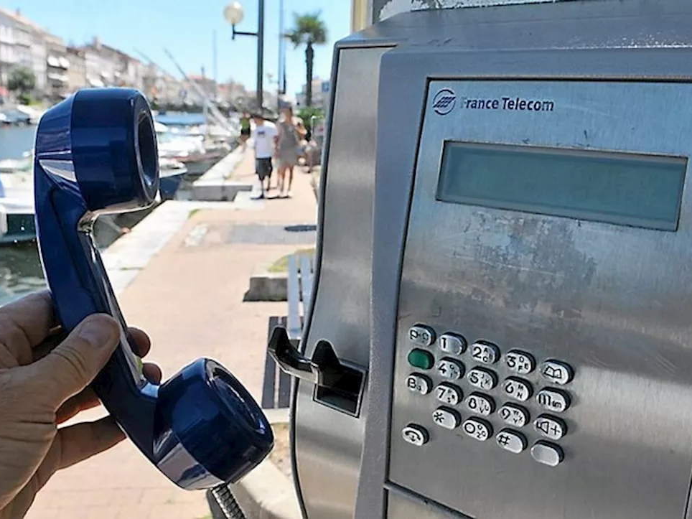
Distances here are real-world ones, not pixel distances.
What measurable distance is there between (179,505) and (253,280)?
9.47 ft

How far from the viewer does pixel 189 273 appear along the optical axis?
6510mm

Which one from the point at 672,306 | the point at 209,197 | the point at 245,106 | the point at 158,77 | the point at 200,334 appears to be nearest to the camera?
the point at 672,306

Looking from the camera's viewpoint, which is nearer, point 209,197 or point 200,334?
point 200,334

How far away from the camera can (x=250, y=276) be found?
587 cm

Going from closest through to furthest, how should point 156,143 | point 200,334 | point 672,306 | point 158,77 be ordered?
point 672,306 < point 156,143 < point 200,334 < point 158,77

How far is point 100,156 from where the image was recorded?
0.90m

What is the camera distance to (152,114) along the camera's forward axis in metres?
0.98

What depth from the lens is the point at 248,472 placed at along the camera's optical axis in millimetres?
1018

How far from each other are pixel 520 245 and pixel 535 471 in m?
0.23

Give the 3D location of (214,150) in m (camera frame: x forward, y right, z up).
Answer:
(21.95, -3.68, 3.05)

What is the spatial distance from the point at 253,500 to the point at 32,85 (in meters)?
25.6

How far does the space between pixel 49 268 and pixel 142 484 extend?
2.22 metres

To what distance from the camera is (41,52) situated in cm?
2101

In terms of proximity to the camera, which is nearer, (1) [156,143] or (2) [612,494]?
(2) [612,494]

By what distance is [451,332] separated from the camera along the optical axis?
81 centimetres

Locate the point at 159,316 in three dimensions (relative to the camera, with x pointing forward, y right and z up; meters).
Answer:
(5.26, -1.25, -0.38)

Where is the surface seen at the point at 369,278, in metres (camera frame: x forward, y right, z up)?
(0.97, 0.03, -0.02)

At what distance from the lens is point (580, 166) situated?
73 centimetres

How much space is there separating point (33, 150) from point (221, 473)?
0.46 m

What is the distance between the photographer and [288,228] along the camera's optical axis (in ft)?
27.3

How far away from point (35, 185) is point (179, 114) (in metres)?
39.4
